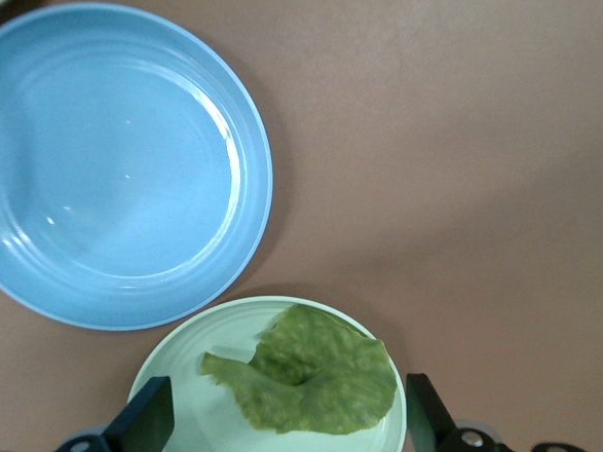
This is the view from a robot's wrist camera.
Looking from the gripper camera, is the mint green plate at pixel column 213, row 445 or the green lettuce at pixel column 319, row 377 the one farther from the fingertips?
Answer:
The mint green plate
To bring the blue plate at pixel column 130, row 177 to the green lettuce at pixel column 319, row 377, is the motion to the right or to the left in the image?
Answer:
Right
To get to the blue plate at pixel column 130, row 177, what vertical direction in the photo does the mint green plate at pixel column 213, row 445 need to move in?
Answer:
Up
